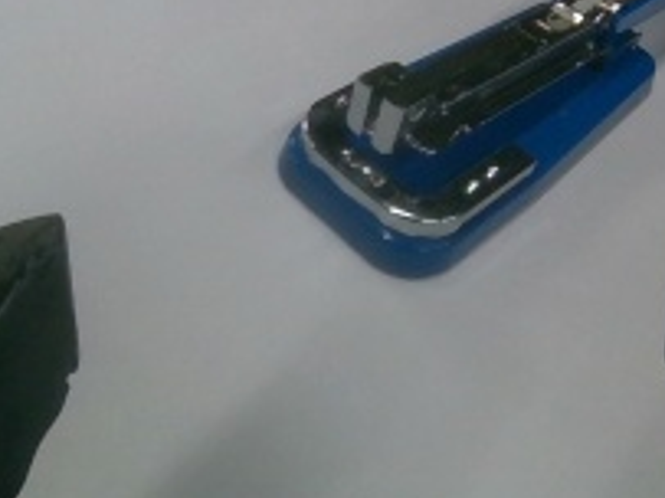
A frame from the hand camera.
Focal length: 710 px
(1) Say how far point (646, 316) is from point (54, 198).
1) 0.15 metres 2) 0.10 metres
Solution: 1
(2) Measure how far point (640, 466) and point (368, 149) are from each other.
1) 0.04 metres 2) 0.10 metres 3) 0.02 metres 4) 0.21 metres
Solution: 2
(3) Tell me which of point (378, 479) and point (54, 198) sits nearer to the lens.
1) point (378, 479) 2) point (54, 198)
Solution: 1
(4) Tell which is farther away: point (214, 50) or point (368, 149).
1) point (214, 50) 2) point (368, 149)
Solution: 1
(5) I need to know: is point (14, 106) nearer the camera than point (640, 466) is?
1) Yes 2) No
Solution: 2
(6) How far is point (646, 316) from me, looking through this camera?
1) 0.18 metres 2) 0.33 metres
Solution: 1
